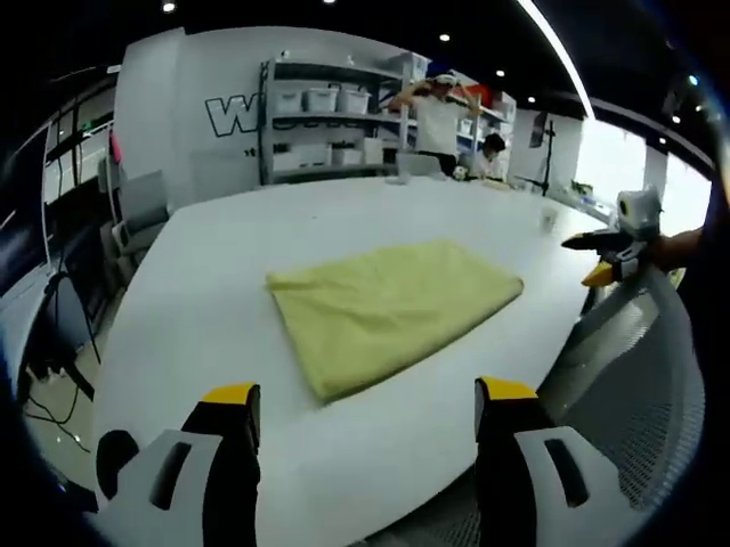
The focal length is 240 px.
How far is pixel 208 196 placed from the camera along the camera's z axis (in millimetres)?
2084

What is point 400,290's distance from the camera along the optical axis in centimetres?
34.9

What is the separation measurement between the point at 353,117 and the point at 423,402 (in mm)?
2507

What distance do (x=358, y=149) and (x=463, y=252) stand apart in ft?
8.26

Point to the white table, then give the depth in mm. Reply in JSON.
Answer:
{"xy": [194, 308], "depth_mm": 287}

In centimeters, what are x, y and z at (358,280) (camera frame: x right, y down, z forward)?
(-1.6, 1.1, 36.6)

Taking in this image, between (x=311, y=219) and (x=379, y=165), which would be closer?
(x=311, y=219)

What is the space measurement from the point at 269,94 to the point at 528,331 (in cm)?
232.0

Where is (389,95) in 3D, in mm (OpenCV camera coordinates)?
(278, -2493, 2712)

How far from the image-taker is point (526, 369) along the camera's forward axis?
220 millimetres

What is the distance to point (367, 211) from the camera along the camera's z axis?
695mm

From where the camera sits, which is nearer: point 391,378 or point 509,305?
point 391,378

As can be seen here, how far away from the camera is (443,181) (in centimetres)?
135.3

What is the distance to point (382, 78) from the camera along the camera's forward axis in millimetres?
2130

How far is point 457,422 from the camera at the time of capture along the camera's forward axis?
0.579ft

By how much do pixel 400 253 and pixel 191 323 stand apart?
1.221 ft

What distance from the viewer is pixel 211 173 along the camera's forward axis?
2.01m

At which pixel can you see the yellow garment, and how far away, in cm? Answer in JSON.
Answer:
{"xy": [388, 308], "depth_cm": 31.3}

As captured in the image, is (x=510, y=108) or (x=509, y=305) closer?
(x=509, y=305)
